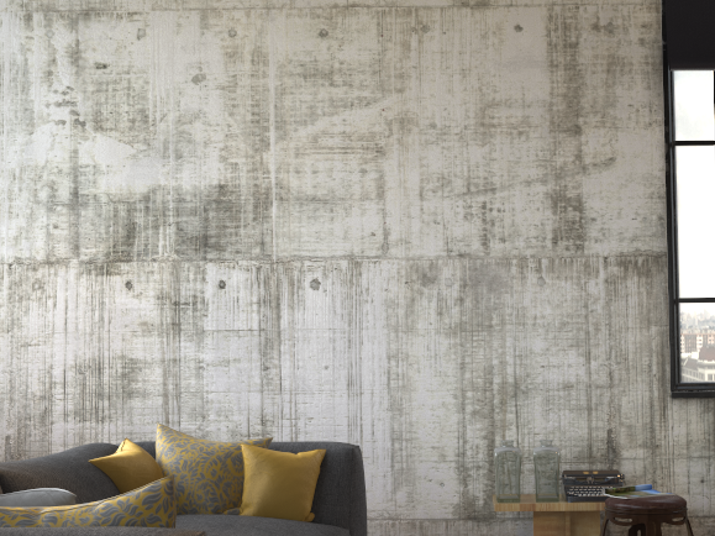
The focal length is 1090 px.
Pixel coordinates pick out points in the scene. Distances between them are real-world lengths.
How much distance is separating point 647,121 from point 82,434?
13.6 ft

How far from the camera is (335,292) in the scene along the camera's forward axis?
23.3 feet

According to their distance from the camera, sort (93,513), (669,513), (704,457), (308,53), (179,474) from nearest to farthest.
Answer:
(93,513) → (179,474) → (669,513) → (704,457) → (308,53)

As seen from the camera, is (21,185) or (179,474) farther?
(21,185)

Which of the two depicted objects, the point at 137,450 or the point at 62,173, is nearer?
the point at 137,450

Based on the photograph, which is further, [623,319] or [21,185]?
[21,185]

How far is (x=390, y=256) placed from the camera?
23.2ft

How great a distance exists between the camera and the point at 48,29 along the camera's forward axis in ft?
24.4

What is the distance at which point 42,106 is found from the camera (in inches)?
291

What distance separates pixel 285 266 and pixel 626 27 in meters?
2.71

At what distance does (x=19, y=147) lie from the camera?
7373 millimetres

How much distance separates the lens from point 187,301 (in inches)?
283

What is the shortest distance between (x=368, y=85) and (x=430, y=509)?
276 cm

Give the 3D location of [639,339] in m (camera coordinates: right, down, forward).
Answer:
(1.80, 0.45, 6.88)

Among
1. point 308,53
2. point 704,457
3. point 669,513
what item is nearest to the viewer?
point 669,513

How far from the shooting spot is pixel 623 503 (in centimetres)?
540

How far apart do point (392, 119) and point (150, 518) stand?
5.08 meters

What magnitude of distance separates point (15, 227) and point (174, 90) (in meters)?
1.36

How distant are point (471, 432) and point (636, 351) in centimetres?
118

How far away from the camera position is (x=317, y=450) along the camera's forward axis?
4548mm

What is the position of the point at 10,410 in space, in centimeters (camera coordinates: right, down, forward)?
(-221, 92, 722)

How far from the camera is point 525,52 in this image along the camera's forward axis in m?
7.12

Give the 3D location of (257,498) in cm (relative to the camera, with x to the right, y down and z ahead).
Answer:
(-39, 91, 434)
